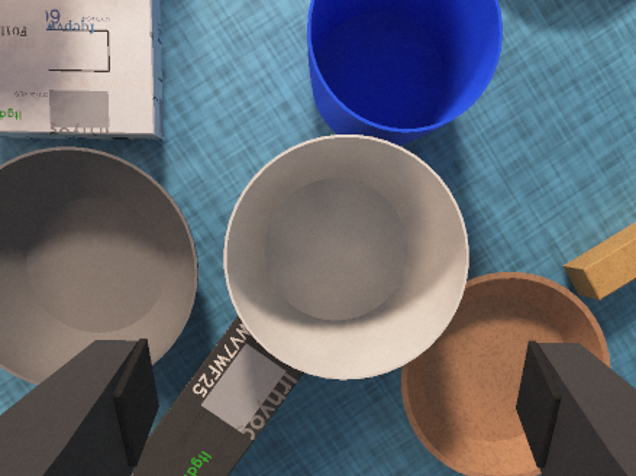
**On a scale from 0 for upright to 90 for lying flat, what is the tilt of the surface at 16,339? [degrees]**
32

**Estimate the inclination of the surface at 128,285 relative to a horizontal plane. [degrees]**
0

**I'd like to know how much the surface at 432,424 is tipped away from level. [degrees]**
60

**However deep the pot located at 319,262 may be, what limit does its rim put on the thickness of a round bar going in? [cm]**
10.7

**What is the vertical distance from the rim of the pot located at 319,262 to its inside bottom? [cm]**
9.0

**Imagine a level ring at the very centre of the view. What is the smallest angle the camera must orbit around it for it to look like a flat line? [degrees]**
88

